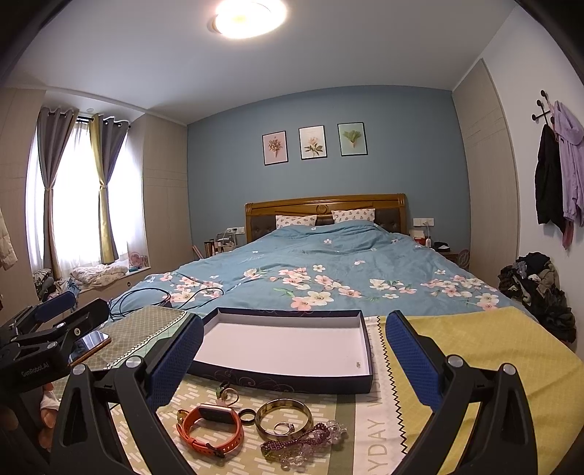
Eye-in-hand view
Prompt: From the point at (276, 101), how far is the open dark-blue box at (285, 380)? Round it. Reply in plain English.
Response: 10ft

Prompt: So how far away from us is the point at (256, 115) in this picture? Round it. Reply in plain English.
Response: Maybe 8ft.

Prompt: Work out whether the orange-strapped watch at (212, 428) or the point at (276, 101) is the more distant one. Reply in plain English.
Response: Looks like the point at (276, 101).

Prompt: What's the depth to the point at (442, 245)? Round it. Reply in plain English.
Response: Roughly 7ft from the viewpoint.

